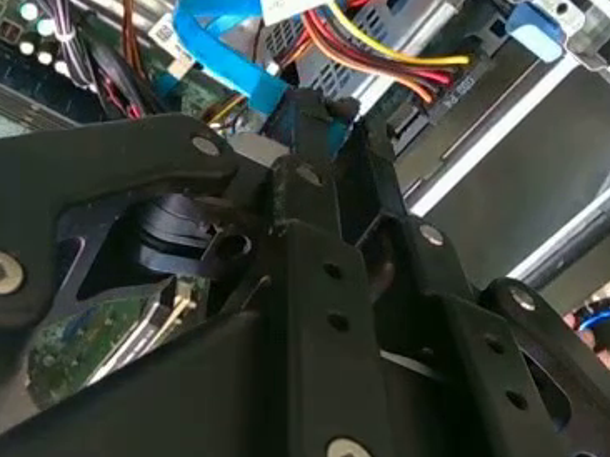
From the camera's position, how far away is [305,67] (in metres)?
0.257

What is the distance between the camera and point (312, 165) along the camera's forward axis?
0.125 m

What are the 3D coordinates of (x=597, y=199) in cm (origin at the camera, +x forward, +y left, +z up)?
(21.6, -9.4, 1.0)

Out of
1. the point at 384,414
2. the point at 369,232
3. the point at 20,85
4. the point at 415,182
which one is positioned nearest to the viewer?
the point at 384,414

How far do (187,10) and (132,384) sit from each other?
5.03 inches

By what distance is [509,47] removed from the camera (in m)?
0.192

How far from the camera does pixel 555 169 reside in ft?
0.848

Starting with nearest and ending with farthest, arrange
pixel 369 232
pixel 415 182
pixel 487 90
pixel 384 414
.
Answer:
pixel 384 414, pixel 369 232, pixel 487 90, pixel 415 182

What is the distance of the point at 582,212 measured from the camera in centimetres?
21.8

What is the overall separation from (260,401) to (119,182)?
0.121ft

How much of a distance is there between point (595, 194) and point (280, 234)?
0.155 metres

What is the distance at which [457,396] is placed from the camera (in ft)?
0.288

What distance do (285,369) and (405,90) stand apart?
5.70 inches

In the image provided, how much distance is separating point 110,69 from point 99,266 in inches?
7.26

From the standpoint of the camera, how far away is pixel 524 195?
271 millimetres

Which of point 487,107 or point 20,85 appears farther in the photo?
point 20,85

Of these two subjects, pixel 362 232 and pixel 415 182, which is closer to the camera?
pixel 362 232

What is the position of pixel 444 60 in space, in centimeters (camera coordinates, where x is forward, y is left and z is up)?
(18.7, -4.0, 4.8)

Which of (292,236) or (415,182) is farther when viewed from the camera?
(415,182)

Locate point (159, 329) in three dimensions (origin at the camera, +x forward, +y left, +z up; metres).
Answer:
(0.348, 0.076, -0.052)

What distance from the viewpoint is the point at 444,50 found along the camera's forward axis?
0.194m

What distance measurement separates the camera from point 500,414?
0.081m

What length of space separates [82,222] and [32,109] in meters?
0.257
